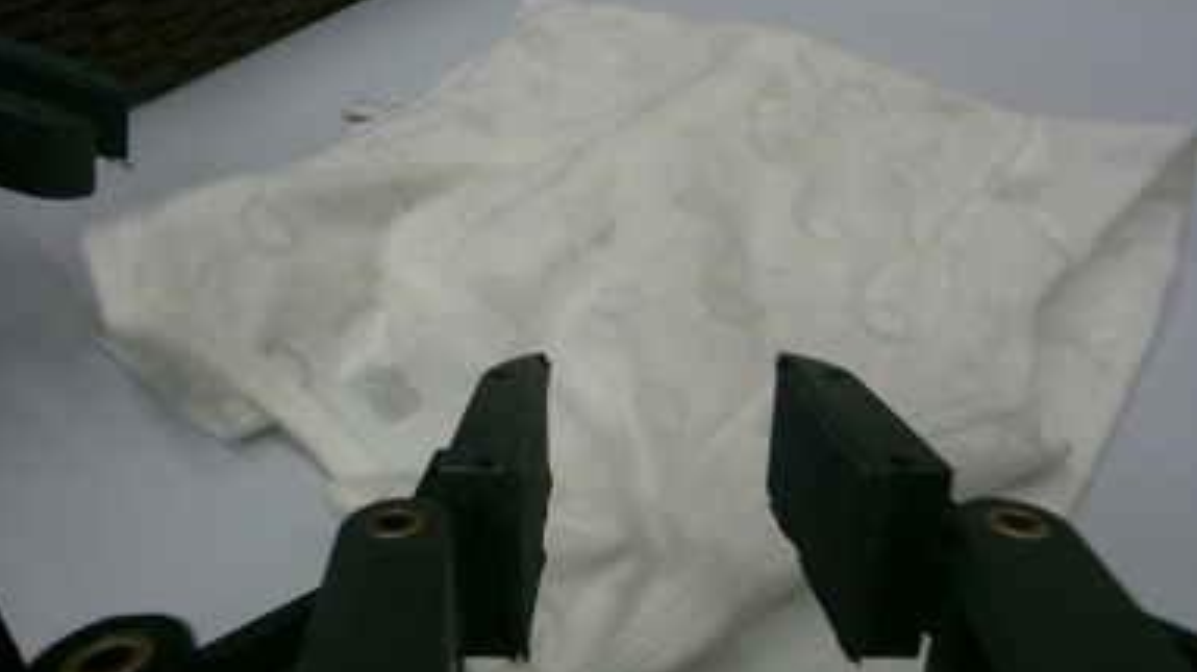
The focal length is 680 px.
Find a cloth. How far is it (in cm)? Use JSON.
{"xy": [754, 223], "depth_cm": 21.8}
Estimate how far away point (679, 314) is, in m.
0.197
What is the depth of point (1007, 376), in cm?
17.0
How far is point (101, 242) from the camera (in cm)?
19.7
